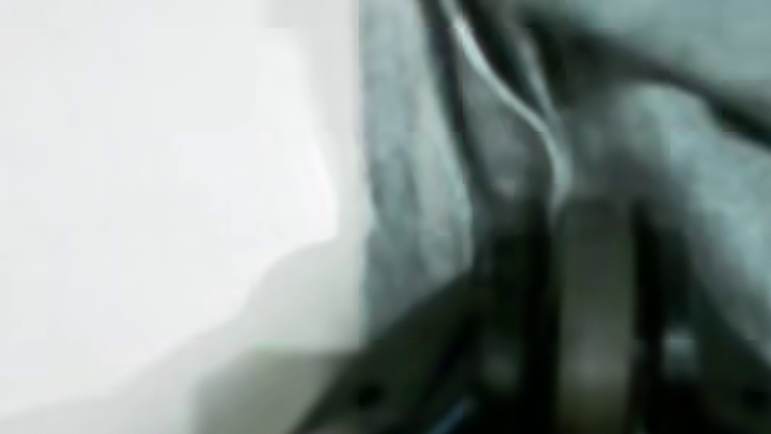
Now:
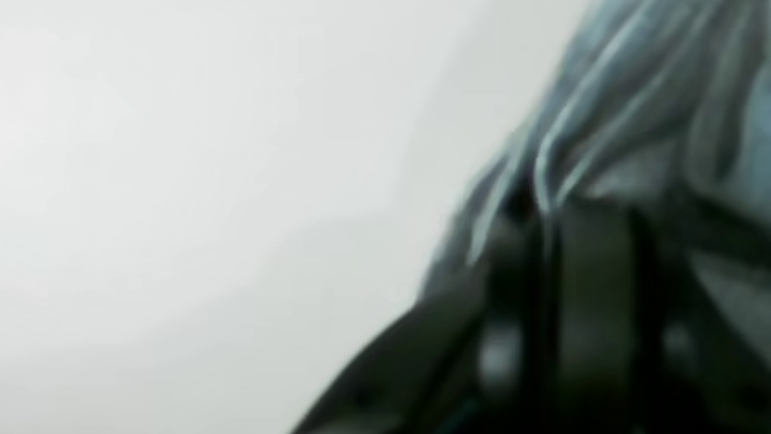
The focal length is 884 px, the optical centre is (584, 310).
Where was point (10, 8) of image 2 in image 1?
out of view
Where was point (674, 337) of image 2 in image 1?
on the gripper
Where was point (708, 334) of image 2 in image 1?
on the gripper
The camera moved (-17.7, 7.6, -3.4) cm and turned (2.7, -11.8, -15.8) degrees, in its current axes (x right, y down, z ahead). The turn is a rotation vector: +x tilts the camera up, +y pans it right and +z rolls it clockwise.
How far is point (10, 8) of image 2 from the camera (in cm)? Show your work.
Same point in image 1: out of view, so can't triangulate
Estimated depth: about 12.0 cm
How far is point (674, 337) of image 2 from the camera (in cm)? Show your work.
Same point in image 1: it moves with the camera, so can't triangulate
Estimated depth: about 9.6 cm
